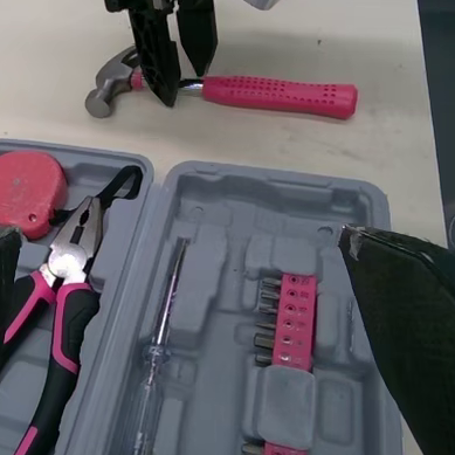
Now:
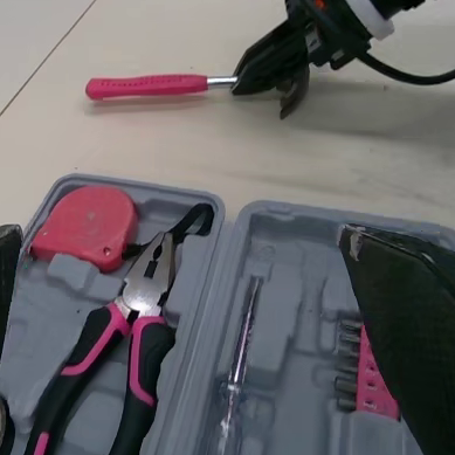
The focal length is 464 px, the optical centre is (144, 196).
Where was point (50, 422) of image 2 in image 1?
out of view
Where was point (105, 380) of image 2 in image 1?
[29, 349]
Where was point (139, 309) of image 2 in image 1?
[64, 276]
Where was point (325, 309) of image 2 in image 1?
[248, 267]
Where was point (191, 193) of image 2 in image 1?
[120, 156]
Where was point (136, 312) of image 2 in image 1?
[61, 279]
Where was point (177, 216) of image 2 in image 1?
[105, 180]
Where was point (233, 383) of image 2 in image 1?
[156, 345]
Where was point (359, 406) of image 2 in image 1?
[275, 360]
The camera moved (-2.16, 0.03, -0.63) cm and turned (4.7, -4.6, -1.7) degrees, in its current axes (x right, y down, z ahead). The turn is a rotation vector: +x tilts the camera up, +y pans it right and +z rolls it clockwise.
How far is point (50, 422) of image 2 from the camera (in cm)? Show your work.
In image 1: out of view, so can't triangulate
Depth by eye ≈ 21.4 cm
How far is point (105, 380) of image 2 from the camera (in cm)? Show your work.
In image 1: (29, 349)
Lens distortion: small
Corrected for the turn = (29, 349) rotated by (-4.7, 4.6, 1.7) degrees = (60, 386)
Disparity in x = 60 - 105 = -45 px
Pixels from centre = 60 - 144 = -84 px
Depth = (focal length * move right - pixels from centre * move ahead) / disparity = (464 * (-2.16) - (-84) * (-0.63)) / (-45) = (-1002.24 - 52.92) / (-45) = -1055.16 / (-45) = 23.4 cm
